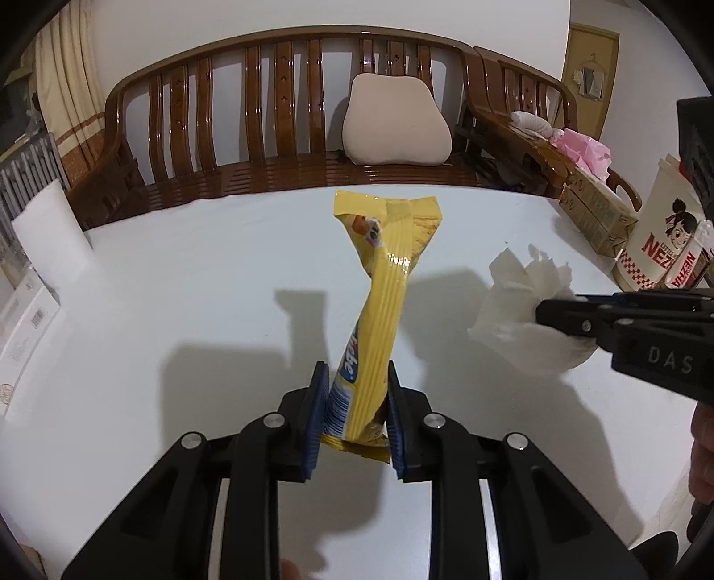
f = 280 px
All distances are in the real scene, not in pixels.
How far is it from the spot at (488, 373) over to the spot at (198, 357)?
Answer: 20.6 cm.
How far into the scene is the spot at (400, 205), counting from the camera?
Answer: 9.6 cm.
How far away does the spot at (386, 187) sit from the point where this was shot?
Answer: 33.3 cm.
